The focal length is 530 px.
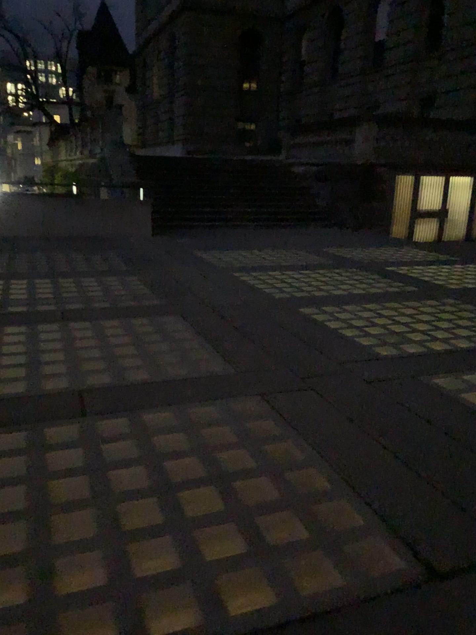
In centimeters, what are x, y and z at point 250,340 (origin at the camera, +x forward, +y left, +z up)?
(464, -12, -26)

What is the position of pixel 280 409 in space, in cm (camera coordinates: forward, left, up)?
(333, -27, -62)

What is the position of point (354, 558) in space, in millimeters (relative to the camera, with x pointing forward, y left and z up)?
(2047, -455, -959)

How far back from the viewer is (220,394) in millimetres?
3504

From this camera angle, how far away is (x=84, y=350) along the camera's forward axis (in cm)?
420

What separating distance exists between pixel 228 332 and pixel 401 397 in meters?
1.76

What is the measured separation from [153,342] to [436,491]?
2.62 meters

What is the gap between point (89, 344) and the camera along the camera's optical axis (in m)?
4.31

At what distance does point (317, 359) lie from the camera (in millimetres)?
4266

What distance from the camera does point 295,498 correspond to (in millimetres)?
2410

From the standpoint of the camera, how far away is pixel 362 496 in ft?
8.03

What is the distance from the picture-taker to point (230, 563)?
2000mm

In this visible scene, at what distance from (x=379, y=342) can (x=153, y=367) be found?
2.09m

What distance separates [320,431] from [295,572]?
3.81ft

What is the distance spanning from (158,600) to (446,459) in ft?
5.61

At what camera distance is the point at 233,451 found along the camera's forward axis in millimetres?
2785

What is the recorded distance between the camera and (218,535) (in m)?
2.14
